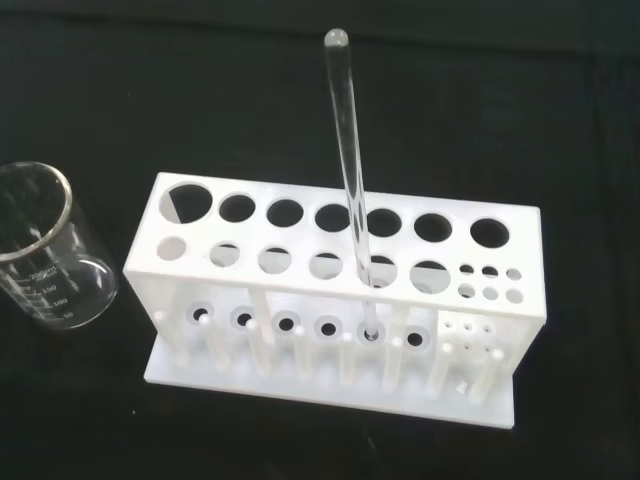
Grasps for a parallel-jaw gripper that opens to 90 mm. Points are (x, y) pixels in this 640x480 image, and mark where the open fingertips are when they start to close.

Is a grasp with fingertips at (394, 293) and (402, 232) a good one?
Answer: No

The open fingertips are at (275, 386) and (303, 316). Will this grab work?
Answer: No

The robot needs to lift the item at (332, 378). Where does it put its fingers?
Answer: [[277, 148], [415, 48]]

